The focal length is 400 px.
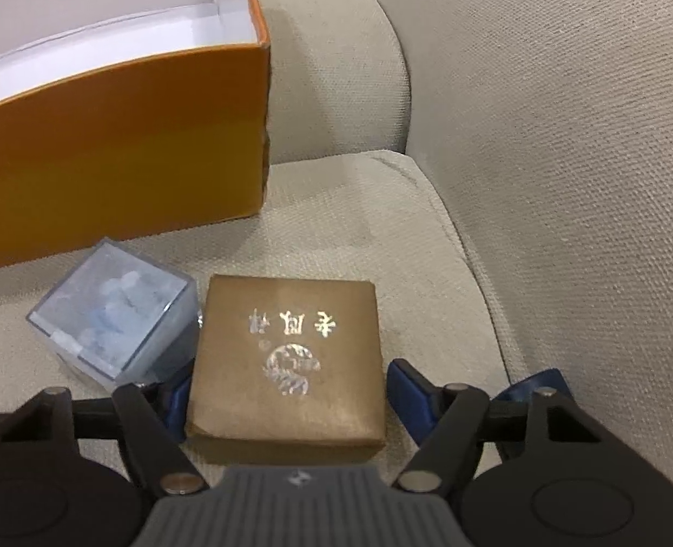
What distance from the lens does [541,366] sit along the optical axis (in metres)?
0.176

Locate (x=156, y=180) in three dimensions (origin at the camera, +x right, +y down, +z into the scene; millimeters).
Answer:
(-70, -37, 146)

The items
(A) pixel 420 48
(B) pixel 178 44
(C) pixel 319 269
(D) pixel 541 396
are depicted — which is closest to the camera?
(D) pixel 541 396

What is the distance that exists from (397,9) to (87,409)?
0.368 metres

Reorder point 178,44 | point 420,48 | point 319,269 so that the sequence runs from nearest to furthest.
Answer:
point 319,269 → point 178,44 → point 420,48

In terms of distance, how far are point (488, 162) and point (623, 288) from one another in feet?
0.355

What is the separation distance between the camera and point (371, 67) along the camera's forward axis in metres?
0.285

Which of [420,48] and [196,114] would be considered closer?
[196,114]

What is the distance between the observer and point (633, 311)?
13.2cm

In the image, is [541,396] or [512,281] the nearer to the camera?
[541,396]

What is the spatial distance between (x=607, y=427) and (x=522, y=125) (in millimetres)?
154

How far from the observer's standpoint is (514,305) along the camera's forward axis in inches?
7.74

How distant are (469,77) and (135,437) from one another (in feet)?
0.833

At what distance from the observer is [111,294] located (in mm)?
114

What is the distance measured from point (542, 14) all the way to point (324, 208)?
17.0 centimetres

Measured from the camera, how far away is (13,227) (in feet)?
0.443

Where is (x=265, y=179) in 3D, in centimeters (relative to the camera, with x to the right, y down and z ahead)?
(-3.3, -4.4, 18.3)

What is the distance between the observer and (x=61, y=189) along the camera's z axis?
0.421ft

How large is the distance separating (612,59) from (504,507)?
18.5 cm

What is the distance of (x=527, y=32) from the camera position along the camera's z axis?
177mm

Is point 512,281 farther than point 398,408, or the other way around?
point 512,281

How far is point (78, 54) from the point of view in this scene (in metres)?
0.219

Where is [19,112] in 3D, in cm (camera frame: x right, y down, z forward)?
(-9.4, -4.9, 8.7)
